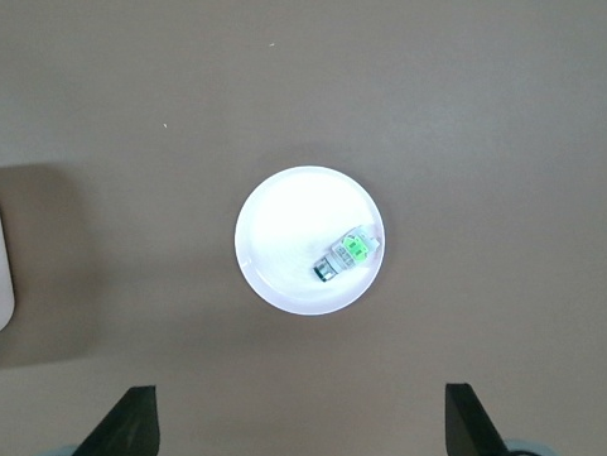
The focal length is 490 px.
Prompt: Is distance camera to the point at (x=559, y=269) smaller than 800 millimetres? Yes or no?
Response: yes

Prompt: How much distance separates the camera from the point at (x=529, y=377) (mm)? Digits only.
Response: 615

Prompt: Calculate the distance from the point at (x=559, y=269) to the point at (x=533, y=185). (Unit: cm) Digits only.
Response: 11.3

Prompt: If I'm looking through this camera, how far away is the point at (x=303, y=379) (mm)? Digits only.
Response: 638

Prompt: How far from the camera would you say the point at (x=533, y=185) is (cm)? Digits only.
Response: 59.2

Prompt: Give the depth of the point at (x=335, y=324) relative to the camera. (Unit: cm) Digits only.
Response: 62.8

